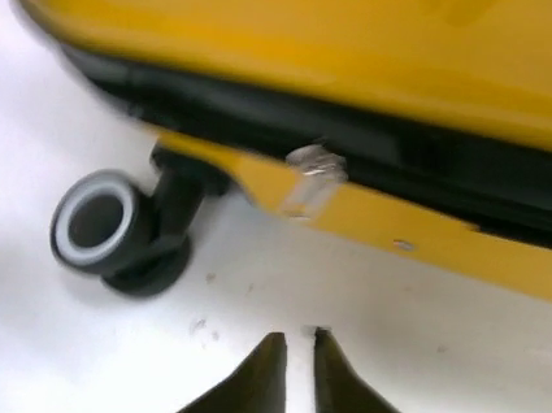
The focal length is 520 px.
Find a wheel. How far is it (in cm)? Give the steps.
Position in the image: (103, 227)
Edges: (81, 270), (127, 179)
Span in the image = √((127 − 81)² + (270 − 179)²) = 102 px
True span ≈ 5.1 cm
Depth = focal length × true span ÷ span in the image = 520 × 5.1 ÷ 102 = 26.0 cm
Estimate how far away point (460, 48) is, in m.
0.111
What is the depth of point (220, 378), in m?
0.263
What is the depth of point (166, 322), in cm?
28.0
